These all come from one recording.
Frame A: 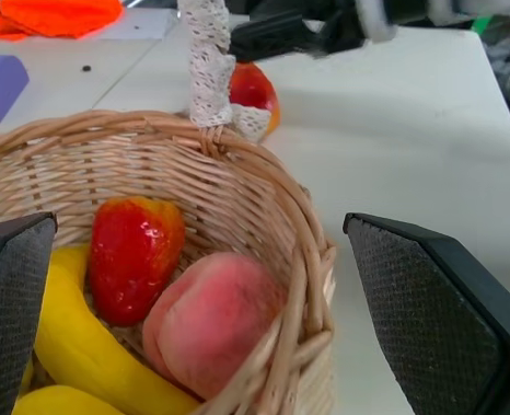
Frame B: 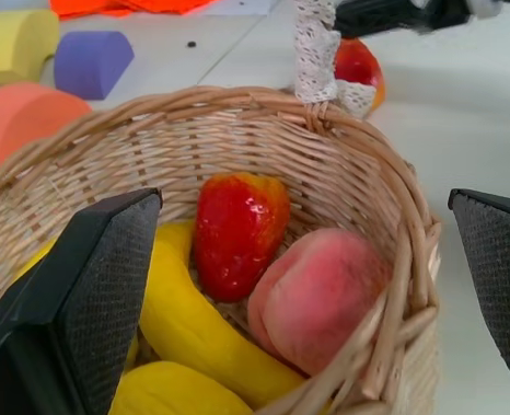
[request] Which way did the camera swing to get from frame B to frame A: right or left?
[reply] right
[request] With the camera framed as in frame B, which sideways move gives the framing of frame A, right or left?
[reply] right
